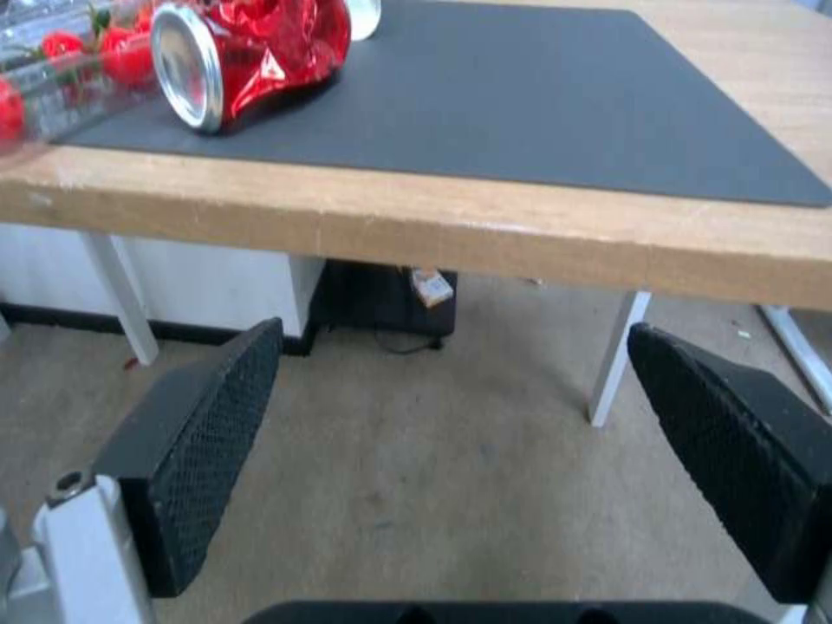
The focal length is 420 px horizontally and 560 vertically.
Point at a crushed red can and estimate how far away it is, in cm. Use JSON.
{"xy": [230, 53], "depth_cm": 22.6}
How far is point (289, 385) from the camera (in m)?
1.103
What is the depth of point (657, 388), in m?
0.106
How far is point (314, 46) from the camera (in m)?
0.273
